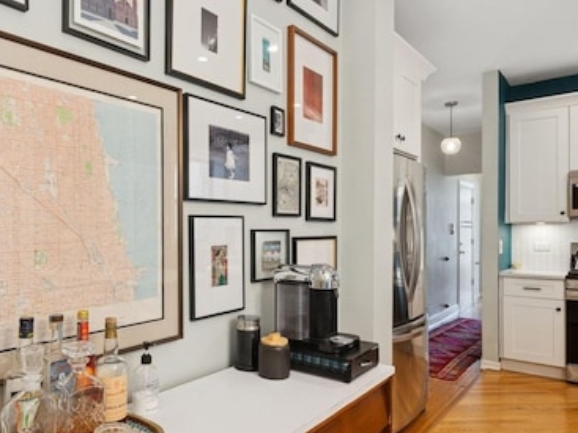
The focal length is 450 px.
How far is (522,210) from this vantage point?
191 inches

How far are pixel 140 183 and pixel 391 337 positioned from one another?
68.0 inches

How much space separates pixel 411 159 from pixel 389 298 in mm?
1061

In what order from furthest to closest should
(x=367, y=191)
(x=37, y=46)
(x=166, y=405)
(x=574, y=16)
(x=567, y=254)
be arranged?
(x=567, y=254) → (x=574, y=16) → (x=367, y=191) → (x=166, y=405) → (x=37, y=46)

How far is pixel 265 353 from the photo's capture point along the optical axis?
164cm

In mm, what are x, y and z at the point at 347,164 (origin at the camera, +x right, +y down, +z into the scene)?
(291, -280, 2531)

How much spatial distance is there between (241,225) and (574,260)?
4.16 meters

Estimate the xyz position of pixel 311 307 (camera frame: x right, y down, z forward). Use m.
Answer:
(0.07, 0.36, 1.81)

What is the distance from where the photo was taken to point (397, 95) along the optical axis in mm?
3030

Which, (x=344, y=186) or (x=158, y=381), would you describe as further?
(x=344, y=186)

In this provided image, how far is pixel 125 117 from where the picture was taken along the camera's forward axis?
4.37 ft

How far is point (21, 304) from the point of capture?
3.41ft

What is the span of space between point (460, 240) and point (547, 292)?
11.2 ft

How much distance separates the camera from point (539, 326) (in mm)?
4499

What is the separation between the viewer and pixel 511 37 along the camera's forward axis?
13.1 ft

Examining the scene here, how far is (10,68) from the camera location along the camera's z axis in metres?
1.03

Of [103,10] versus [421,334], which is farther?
[421,334]

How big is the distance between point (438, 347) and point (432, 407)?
74.9 inches

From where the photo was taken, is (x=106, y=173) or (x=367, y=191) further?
(x=367, y=191)

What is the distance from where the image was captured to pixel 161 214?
1454 millimetres

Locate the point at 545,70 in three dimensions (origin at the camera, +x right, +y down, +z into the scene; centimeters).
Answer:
(236, -138, 480)

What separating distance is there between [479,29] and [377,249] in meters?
2.30

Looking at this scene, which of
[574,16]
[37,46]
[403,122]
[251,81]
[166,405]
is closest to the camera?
[37,46]
